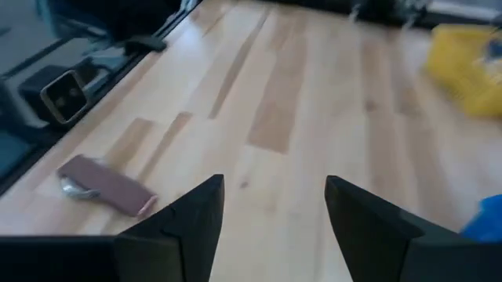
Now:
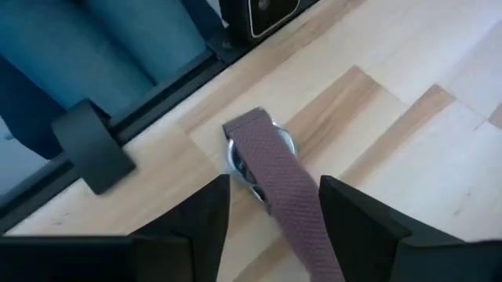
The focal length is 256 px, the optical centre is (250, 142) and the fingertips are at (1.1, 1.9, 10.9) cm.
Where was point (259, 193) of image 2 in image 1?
[92, 195]
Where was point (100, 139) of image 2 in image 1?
out of view
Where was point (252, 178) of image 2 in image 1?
[82, 187]
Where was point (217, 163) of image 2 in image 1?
[58, 195]
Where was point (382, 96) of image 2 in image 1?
[155, 126]
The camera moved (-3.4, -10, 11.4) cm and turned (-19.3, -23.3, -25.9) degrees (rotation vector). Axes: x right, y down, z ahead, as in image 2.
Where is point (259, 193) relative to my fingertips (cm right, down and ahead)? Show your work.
Same point in image 1: (92, 195)
Lens distortion: small
With the camera's turn undone = (92, 195) rotated by (19.3, 23.3, 25.9) degrees = (220, 64)
Parallax in y = 64 - 193 = -129 px
Pixels from centre = 64 - 142 = -78 px
Depth = (focal length × move down - pixels from centre × move ahead) / parallax = (256 × (-10) - (-78) × 11.4) / (-129) = (-2560 - (-889.2)) / (-129) = -1670.8 / (-129) = 13.0 cm
Right of the camera = (x - centre x) × depth / focal length = (259 - 250) × 13.0 / 256 = 0.5 cm
Down from the camera = (y - centre y) × depth / focal length = (193 - 142) × 13.0 / 256 = 2.6 cm
From the fingertips = (right, down, depth) - fingertips = (0.5, 2.6, 13.0) - (1.1, 1.9, 10.9) = (-0.6, 0.7, 2.1) cm
Would closing now pinch that exact spot? no
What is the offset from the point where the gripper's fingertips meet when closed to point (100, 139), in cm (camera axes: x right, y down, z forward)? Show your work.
Same point in image 1: out of view, so can't triangulate
Depth by eye ≈ 14.4 cm
Right of the camera = (x - centre x) × depth / focal length = (100 - 250) × 14.4 / 256 = -8.4 cm
Down from the camera = (y - centre y) × depth / focal length = (139 - 142) × 14.4 / 256 = -0.2 cm
From the fingertips = (right, down, depth) - fingertips = (-8.4, -0.2, 14.4) - (1.1, 1.9, 10.9) = (-9.5, -2.1, 3.5) cm
Would closing now pinch that exact spot? no
